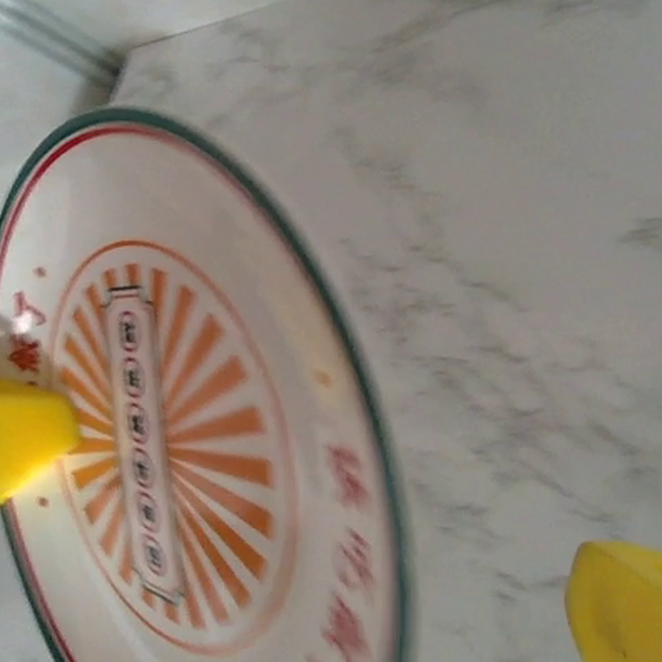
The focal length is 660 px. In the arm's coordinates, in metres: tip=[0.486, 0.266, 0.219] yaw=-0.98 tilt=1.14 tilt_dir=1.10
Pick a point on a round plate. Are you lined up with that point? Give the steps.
Round plate: at (211, 560)
Going straight down, the gripper lands at: (382, 591)
Gap right in the image ~ -0.062 m
Gap up in the image ~ 0.012 m
Image right, in the arm's axes = (cos(yaw), sin(yaw)) = (cos(-0.98), sin(-0.98)) = (0.557, -0.830)
Image up, in the arm's axes = (-sin(yaw), cos(yaw)) = (0.830, 0.557)
Move = gap right * image right + gap up * image up = -0.062 * (0.557, -0.830) + 0.012 * (0.830, 0.557) = (-0.025, 0.058) m
Target = tip + move = (0.486, 0.266) + (-0.025, 0.058) = (0.461, 0.324) m
Length of the move = sqrt((-0.025)**2 + 0.058**2) = 0.063 m
Lined up (within 0.02 m)? 0.063 >= 0.02, so no
